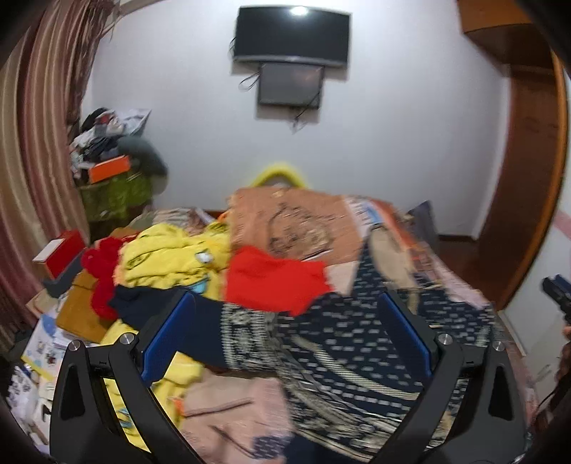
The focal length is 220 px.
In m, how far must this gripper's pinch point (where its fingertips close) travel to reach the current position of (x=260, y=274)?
0.35

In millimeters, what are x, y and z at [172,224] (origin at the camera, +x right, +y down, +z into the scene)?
(-488, -26, 849)

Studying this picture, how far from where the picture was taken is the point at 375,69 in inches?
41.64

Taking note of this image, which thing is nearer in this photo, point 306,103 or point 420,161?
point 306,103

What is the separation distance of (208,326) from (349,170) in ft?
4.38

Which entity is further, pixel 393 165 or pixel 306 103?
pixel 393 165

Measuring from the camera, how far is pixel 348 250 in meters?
0.61

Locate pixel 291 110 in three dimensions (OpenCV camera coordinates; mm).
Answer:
(29, -743, 1211)

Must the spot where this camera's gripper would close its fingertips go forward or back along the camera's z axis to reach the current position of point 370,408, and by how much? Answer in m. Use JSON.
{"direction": "forward", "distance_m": 0.079}

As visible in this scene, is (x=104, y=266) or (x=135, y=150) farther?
(x=135, y=150)

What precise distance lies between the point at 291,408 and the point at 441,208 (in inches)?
76.43

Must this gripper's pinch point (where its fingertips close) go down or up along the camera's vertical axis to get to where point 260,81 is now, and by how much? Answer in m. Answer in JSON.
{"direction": "up", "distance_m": 0.901}

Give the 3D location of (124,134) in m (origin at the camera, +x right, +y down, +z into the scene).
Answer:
(-1.011, -0.598, 0.981)

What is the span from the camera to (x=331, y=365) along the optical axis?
0.970 ft

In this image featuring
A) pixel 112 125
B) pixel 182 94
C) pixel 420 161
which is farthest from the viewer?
pixel 420 161

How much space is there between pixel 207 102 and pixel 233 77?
0.23 m

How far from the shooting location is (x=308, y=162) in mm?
1383

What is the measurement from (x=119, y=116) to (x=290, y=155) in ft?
4.02

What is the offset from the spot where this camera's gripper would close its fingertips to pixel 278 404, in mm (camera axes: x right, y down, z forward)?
(-13, 217, 114)

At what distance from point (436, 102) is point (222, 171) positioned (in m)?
1.66

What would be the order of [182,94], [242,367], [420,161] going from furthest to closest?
[420,161] > [182,94] > [242,367]

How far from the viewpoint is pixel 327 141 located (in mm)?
1317

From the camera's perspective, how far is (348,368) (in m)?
0.29

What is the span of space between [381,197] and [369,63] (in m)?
0.97

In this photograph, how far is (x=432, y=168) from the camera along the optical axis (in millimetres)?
1388

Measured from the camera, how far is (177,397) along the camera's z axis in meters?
0.25

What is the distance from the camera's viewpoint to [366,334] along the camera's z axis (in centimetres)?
33.9
